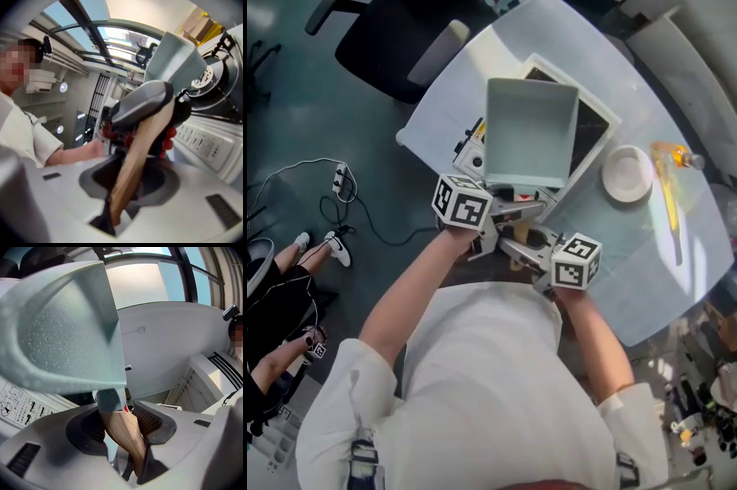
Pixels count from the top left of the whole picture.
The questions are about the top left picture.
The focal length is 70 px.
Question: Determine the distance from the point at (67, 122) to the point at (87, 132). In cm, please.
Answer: 186.6 cm

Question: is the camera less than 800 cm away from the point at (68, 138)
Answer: yes

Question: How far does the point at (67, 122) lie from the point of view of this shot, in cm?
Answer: 544.3 cm

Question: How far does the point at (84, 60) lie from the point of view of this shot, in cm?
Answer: 305.4 cm

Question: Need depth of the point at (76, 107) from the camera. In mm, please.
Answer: 5019 mm

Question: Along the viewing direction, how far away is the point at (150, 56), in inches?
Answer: 21.6 in

